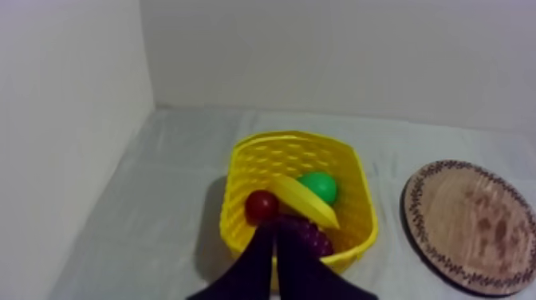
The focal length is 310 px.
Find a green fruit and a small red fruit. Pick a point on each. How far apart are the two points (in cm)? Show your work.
Green fruit: pixel (317, 180), depth ~ 47.1 cm
Small red fruit: pixel (261, 201), depth ~ 46.7 cm
Difference in the image plane ~ 9.1 cm
Depth difference = 47.1 - 46.7 = 0.4 cm
Straight-line distance = sqrt(difference in the image plane**2 + depth difference**2) = sqrt(9.1**2 + 0.4**2) = 9.1 cm
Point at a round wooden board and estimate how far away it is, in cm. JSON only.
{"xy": [467, 215], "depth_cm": 48.5}
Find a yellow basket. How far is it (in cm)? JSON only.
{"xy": [291, 153], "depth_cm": 51.1}
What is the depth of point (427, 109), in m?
0.714
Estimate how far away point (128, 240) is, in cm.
45.4
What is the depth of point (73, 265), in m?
0.401
